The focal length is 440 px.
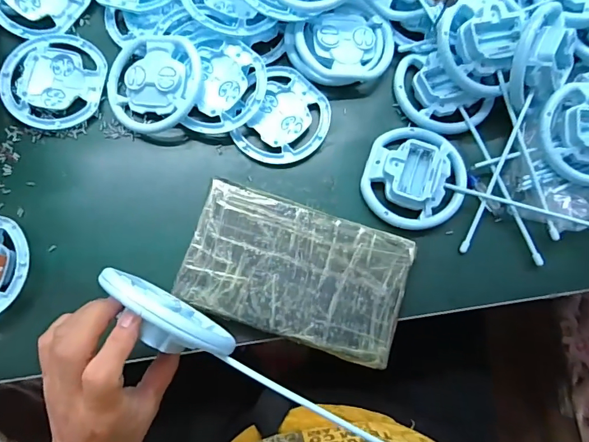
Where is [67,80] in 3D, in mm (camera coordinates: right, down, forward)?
(-234, -145, 453)

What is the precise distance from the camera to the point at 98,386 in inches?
9.99

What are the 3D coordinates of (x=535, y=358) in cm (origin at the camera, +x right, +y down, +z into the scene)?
(39.8, 22.7, 74.1)

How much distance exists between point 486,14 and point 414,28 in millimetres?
74

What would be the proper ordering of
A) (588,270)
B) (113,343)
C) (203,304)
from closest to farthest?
(113,343) → (203,304) → (588,270)

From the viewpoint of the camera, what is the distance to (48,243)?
422 mm

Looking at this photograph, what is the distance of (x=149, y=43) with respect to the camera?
44.7cm

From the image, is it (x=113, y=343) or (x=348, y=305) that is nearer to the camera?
(x=113, y=343)

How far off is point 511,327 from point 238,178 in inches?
23.97

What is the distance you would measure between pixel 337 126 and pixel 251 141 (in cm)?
9.2

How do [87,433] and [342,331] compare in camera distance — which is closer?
[87,433]

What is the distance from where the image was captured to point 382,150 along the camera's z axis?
446 mm

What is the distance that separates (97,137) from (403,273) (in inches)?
13.04

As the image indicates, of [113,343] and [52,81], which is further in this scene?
[52,81]

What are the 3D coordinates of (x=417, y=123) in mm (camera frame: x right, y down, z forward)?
(128, -102, 466)

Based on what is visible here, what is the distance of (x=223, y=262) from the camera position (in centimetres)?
40.7

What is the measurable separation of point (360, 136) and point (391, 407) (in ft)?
1.032

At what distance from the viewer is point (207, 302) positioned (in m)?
0.398

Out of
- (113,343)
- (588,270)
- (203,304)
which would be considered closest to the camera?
(113,343)

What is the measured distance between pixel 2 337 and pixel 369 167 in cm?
38.1

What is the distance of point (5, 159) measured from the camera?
437 mm

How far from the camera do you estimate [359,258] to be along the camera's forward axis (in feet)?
1.361

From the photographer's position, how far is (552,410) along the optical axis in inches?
28.26
